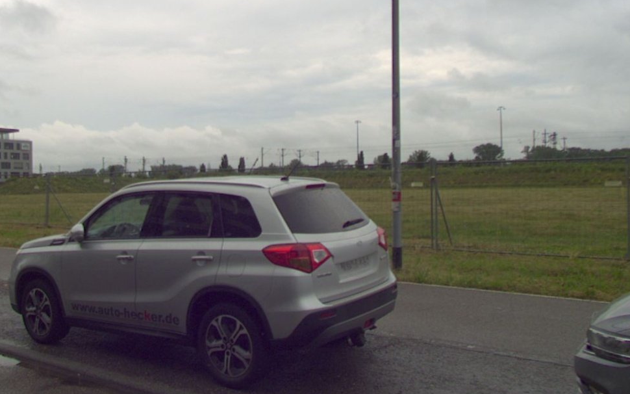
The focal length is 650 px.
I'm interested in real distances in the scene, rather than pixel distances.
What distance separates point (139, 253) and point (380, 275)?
6.67 feet

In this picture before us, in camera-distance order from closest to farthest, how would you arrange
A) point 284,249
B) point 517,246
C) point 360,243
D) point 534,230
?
1. point 284,249
2. point 360,243
3. point 517,246
4. point 534,230

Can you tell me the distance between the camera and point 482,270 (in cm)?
970

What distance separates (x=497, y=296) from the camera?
8229 mm

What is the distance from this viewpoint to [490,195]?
55.1 metres

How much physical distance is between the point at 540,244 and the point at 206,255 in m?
10.9

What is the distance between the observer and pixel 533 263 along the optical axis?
11154mm

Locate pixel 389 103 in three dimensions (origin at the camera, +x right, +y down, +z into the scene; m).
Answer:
(1.12, -1.40, 10.35)

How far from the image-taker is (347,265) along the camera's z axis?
16.6 feet

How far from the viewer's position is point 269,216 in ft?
16.3

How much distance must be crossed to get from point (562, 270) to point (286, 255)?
6486 millimetres

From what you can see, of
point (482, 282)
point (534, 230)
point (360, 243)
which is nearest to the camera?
point (360, 243)

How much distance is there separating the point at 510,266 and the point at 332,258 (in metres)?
6.69

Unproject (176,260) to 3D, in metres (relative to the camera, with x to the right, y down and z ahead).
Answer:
(-1.13, 0.51, 5.23)

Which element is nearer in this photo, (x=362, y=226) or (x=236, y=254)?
(x=236, y=254)

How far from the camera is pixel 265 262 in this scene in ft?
15.8

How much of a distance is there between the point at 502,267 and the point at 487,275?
4.20 ft

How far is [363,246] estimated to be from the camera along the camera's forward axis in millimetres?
5317

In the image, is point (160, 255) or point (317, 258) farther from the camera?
point (160, 255)

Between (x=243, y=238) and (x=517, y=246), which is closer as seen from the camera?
(x=243, y=238)

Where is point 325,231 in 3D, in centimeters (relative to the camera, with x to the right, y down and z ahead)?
(7, 26, 502)

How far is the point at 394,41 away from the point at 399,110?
104 cm

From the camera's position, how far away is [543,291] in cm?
865
